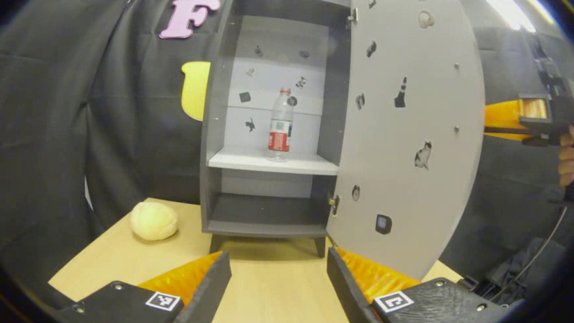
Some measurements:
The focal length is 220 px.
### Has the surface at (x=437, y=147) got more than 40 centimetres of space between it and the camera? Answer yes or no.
No.

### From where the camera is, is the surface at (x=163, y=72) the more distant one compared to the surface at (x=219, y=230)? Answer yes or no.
Yes.

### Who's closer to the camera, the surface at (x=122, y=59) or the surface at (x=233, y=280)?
Should be the surface at (x=233, y=280).

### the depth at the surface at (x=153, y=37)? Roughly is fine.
72 centimetres or so.

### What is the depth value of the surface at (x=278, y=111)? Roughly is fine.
Roughly 58 centimetres.

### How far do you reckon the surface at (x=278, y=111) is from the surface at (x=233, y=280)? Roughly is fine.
I'd say 56 centimetres.

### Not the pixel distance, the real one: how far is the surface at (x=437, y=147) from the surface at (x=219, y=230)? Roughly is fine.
I get 55 centimetres.

